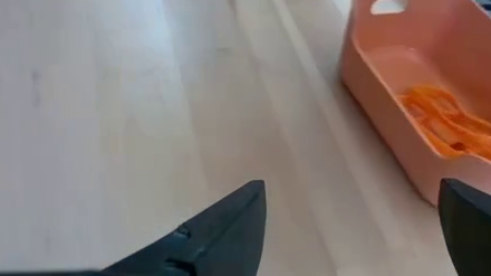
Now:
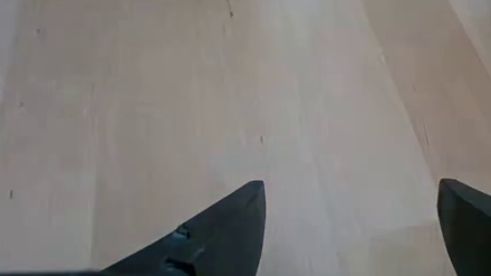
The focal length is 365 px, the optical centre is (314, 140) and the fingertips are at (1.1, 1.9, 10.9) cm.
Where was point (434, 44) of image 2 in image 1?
[251, 139]
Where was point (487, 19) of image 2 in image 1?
[300, 117]
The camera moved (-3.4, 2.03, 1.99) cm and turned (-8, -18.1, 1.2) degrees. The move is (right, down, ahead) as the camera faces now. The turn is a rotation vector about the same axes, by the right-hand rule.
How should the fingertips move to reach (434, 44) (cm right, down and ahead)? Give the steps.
In image 1: (251, 139)
Lens distortion: small
Corrected for the turn = (251, 139) rotated by (8, 18.1, -1.2) degrees = (367, 87)
Disparity in x = 367 - 434 = -67 px
Pixels from centre = 367 - 314 = 53 px
Depth = (focal length · move right - pixels from centre · move ahead) / disparity = (365 · (-3.4) - 53 · 1.99) / (-67) = (-1241 - 105.47) / (-67) = -1346.47 / (-67) = 20.1 cm
Right of the camera = (x - centre x) · depth / focal length = (434 - 314) · 20.1 / 365 = 6.6 cm
Down from the camera = (y - centre y) · depth / focal length = (44 - 140) · 20.1 / 365 = -5.3 cm
From the fingertips = (right, down, depth) - fingertips = (6.6, -5.3, 20.1) - (1.1, 1.9, 10.9) = (5.5, -7.2, 9.2) cm
Would the fingertips close on that exact spot? no
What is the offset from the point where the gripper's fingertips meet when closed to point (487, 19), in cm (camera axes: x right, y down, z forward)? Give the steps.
In image 1: (300, 117)
Lens distortion: small
Corrected for the turn = (300, 117) rotated by (8, 18.1, -1.2) degrees = (418, 62)
Disparity in x = 418 - 487 = -69 px
Pixels from centre = 418 - 314 = 104 px
Depth = (focal length · move right - pixels from centre · move ahead) / disparity = (365 · (-3.4) - 104 · 1.99) / (-69) = (-1241 - 206.96) / (-69) = -1447.96 / (-69) = 21.0 cm
Right of the camera = (x - centre x) · depth / focal length = (487 - 314) · 21.0 / 365 = 10.0 cm
Down from the camera = (y - centre y) · depth / focal length = (19 - 140) · 21.0 / 365 = -7.0 cm
From the fingertips = (right, down, depth) - fingertips = (10.0, -7.0, 21.0) - (1.1, 1.9, 10.9) = (8.9, -8.9, 10.1) cm
Would the fingertips close on that exact spot? no
